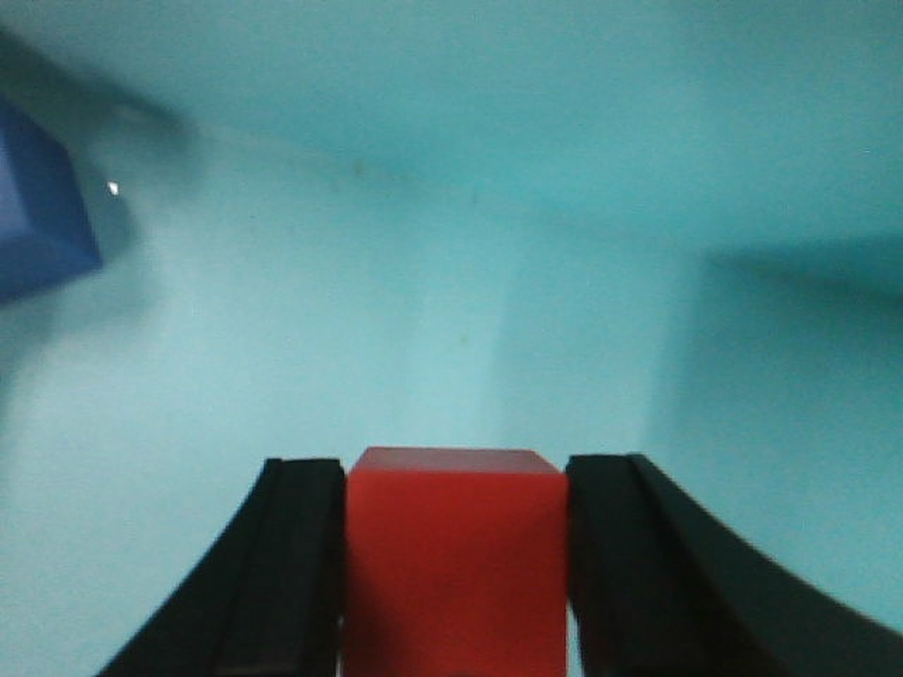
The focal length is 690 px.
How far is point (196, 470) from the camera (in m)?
0.19
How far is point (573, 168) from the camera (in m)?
0.17
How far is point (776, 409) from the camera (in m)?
0.20
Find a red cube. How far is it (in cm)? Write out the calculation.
Pixel: (456, 588)
Endpoints: (349, 562), (565, 562)
Span in pixels = 565 - 349 = 216 px
True span: about 3.0 cm
Depth = focal length * true span / span in pixels = 690 * 3.0 / 216 = 9.6 cm
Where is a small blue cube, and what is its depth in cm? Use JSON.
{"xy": [48, 246], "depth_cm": 16.9}
